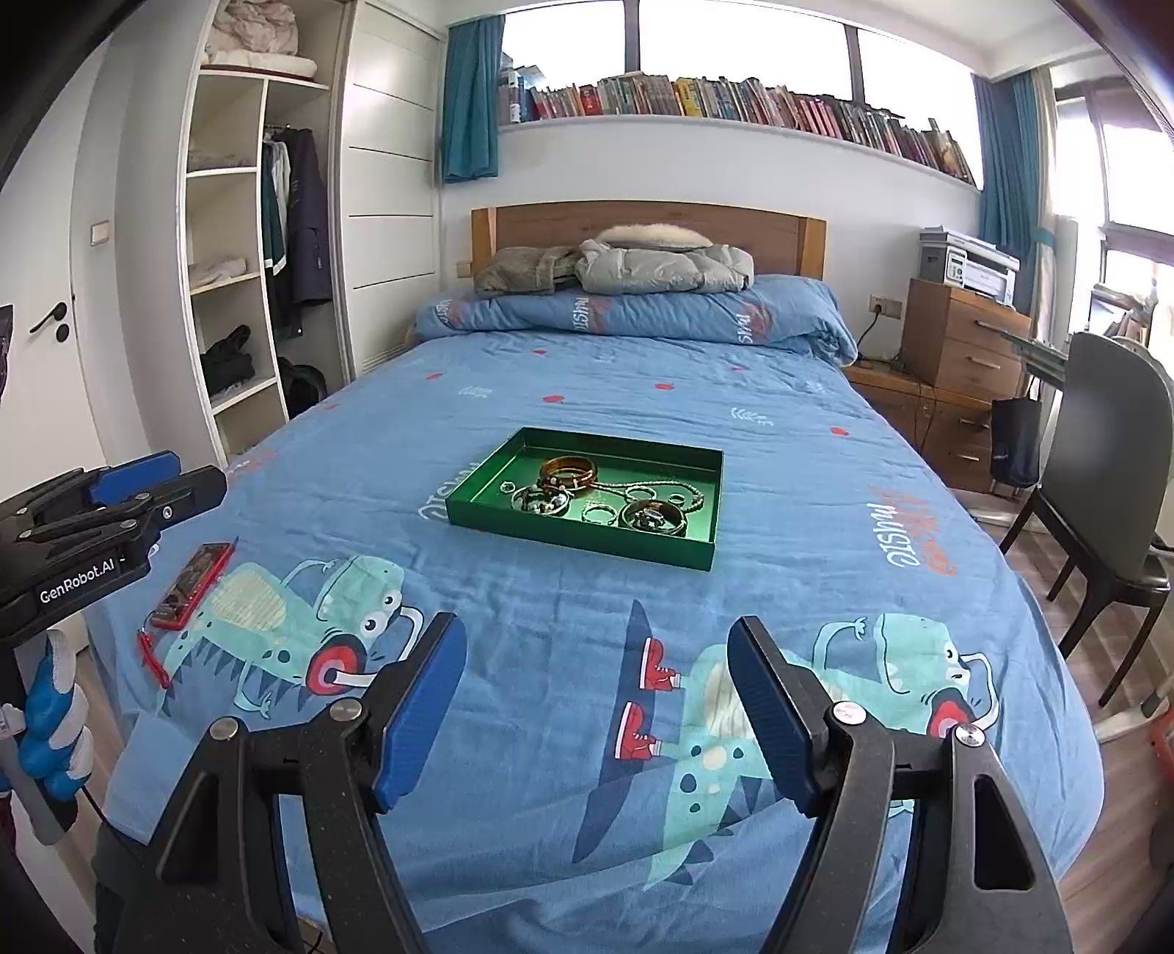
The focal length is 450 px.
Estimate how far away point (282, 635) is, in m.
0.359
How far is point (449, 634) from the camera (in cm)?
10.1
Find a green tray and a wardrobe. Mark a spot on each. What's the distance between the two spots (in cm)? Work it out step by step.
Green tray: pixel (475, 505), depth ≈ 48.4 cm
Wardrobe: pixel (376, 249), depth ≈ 147.5 cm
Difference across the image ≈ 127.7 cm
Depth difference = 147.5 - 48.4 = 99.1 cm
Distance = sqrt(difference across the image^2 + depth difference^2) = sqrt(127.7^2 + 99.1^2) = 161.6 cm
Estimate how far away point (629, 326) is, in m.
1.404
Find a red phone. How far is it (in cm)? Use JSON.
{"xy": [210, 561], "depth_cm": 43.6}
